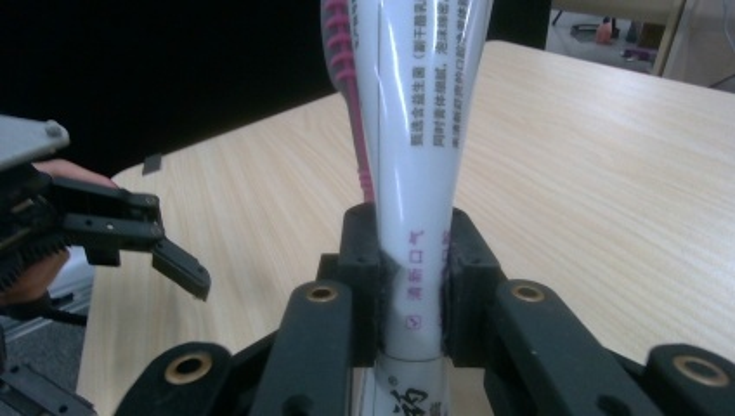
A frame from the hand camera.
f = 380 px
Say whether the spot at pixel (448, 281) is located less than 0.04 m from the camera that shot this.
No.
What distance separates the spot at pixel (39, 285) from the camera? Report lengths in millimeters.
Approx. 198 mm.
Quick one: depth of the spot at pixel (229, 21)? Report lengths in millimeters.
Approx. 554 mm.
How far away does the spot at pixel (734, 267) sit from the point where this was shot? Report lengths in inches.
Approx. 8.6 in.
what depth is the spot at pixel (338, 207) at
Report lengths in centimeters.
Approx. 32.9 cm.
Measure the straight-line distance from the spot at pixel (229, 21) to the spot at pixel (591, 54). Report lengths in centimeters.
Approx. 228.3 cm.
